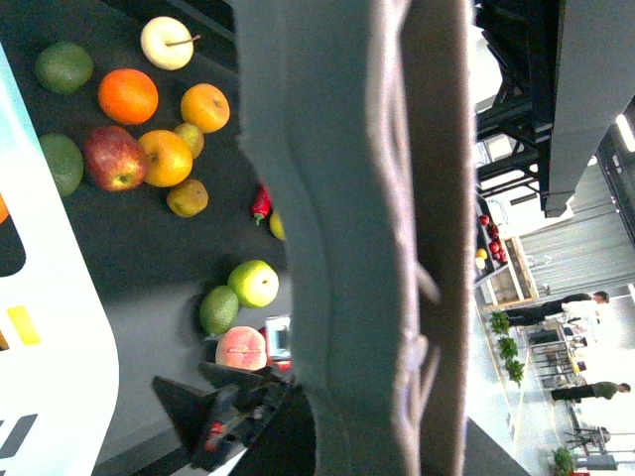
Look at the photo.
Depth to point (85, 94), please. 537 mm or so.
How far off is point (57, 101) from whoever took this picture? Point (57, 101) sits about 498 mm away.
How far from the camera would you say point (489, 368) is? Around 79 mm.
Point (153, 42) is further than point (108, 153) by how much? Around 149 mm, I think.
